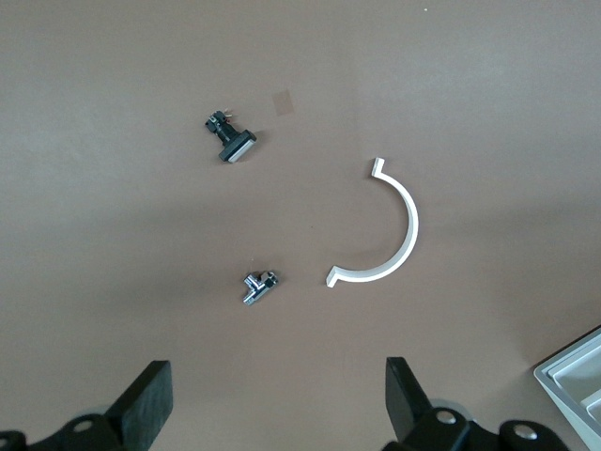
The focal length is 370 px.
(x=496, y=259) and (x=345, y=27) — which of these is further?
(x=496, y=259)

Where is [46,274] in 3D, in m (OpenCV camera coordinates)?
(-0.383, 0.067, 0.537)

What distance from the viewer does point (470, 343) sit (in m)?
0.564

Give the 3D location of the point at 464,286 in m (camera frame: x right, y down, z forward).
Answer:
(0.240, 0.084, 0.541)

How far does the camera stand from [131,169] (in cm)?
50.1

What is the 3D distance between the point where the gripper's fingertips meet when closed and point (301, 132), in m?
0.378

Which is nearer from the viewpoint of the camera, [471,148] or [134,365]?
[471,148]

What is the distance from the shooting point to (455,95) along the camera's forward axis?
1.570ft

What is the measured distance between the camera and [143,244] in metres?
0.526

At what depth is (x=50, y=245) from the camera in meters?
0.526

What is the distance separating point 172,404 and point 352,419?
0.519 m

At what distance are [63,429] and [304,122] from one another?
0.438m

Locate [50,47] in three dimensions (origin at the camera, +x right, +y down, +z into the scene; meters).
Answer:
(-0.326, -0.234, 0.464)

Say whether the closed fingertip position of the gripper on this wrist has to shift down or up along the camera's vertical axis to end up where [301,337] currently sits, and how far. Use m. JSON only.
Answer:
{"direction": "down", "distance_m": 0.105}

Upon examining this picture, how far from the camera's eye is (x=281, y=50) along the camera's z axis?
18.32 inches

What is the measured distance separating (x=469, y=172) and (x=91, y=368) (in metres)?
0.645

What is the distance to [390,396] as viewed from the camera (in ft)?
0.468

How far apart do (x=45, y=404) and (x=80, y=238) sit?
29.6cm

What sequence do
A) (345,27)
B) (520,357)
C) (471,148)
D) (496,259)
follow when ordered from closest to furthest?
(345,27) → (471,148) → (496,259) → (520,357)

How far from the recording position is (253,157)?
19.57 inches

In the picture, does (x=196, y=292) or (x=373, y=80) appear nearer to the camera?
(x=373, y=80)

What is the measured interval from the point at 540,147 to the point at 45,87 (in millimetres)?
669

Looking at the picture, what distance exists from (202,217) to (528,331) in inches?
20.60

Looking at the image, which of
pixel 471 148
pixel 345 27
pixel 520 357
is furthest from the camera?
pixel 520 357

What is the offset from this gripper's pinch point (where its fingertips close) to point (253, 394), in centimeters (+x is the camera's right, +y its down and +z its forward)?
(-7.1, 20.3, 42.1)

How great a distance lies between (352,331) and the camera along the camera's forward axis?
0.559m

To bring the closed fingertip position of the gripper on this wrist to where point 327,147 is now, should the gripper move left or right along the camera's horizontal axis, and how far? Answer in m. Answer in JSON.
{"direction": "right", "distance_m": 0.043}
